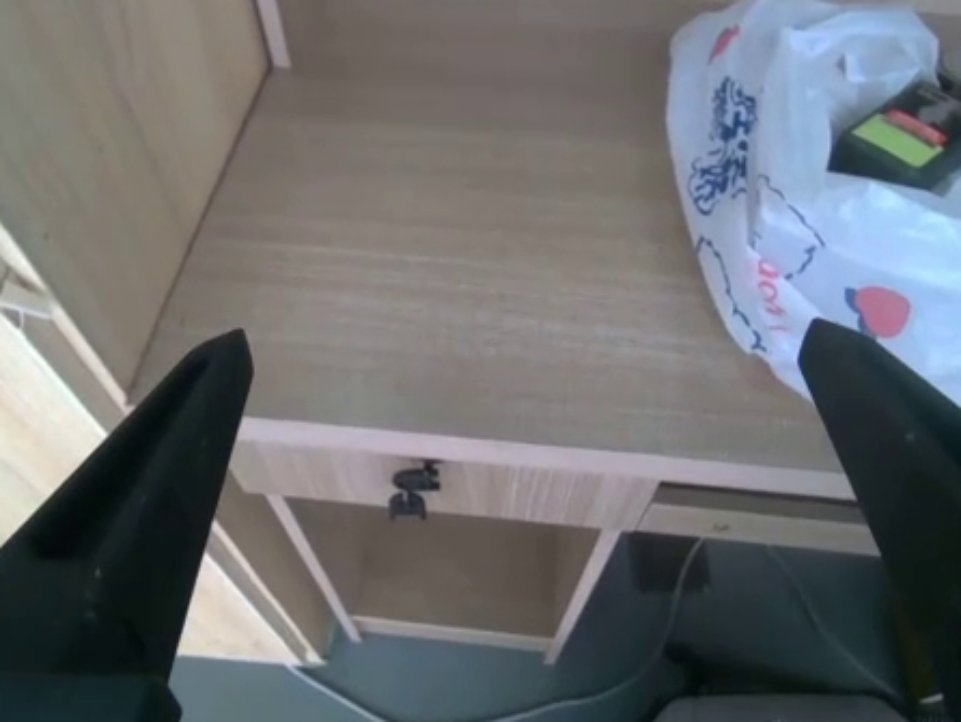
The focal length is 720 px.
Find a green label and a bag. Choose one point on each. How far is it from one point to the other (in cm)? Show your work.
Green label: at (875, 130), depth ≈ 47.8 cm
Bag: at (895, 259), depth ≈ 31.3 cm
Offset in the image plane ≈ 14.7 cm
Depth offset = 47.8 - 31.3 = 16.5 cm
Straight-line distance = √(offset in the image plane² + depth offset²) = √(14.7² + 16.5²) = 22.1 cm
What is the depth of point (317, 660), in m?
0.951
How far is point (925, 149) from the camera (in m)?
0.465
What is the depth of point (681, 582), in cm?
103.3
